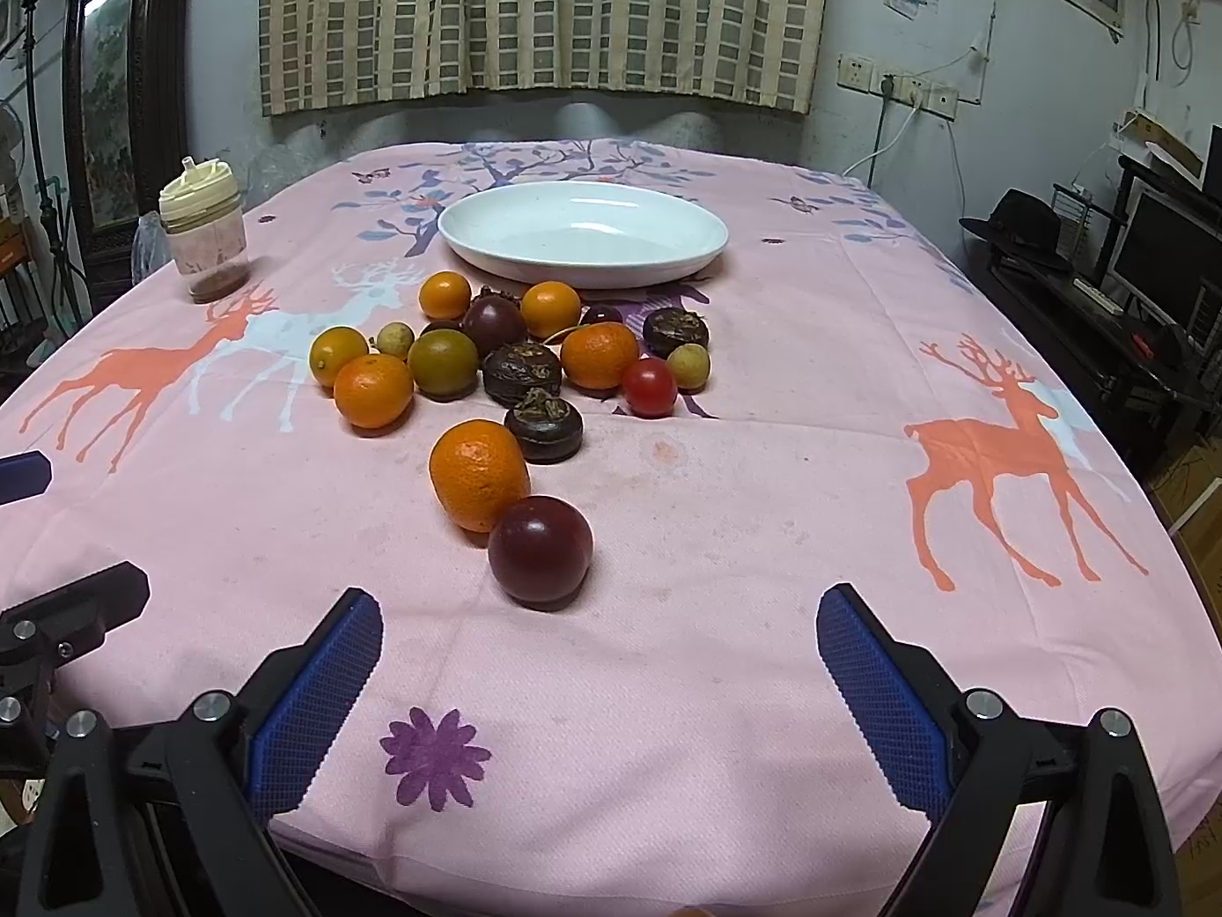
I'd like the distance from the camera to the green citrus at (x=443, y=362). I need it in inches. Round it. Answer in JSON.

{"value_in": 11}

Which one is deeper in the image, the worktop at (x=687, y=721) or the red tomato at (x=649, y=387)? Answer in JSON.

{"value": "red tomato"}

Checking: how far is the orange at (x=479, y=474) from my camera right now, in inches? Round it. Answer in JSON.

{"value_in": 8}

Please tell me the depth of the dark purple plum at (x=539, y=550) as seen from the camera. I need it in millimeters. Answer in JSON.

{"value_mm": 181}

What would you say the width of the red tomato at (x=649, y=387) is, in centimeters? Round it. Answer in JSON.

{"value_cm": 3}

